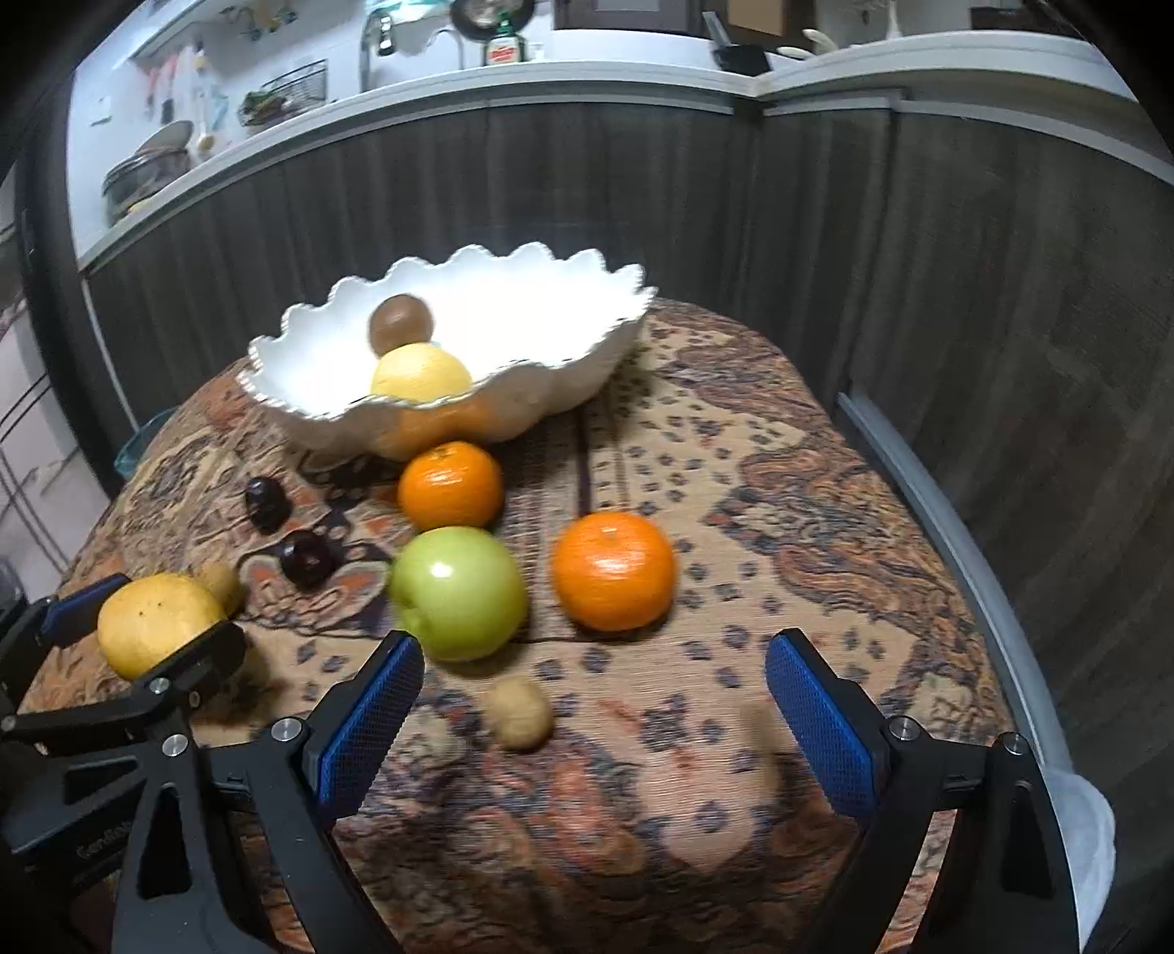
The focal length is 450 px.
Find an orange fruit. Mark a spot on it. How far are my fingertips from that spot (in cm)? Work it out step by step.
Where the fingertips would meet: at (596, 630), depth: about 12.9 cm
Orange fruit: at (613, 568), depth: about 15.0 cm
Ahead = object depth - fingertip depth = 15.0 - 12.9 = 2.1 cm
Right of the fingertips: about 0.6 cm
Down from the fingertips: about -1.6 cm
Straight-line distance = sqrt(ahead^2 + right^2 + down^2) = sqrt(2.1^2 + 0.6^2 + (-1.6)^2) = 2.7 cm
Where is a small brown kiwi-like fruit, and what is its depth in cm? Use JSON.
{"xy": [401, 323], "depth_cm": 29.0}
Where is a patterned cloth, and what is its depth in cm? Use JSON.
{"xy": [670, 820], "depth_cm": 11.3}
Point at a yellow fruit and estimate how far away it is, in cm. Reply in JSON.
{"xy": [417, 372], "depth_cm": 21.7}
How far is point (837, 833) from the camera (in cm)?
10.1
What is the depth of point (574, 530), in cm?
16.3
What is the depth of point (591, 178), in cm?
59.5
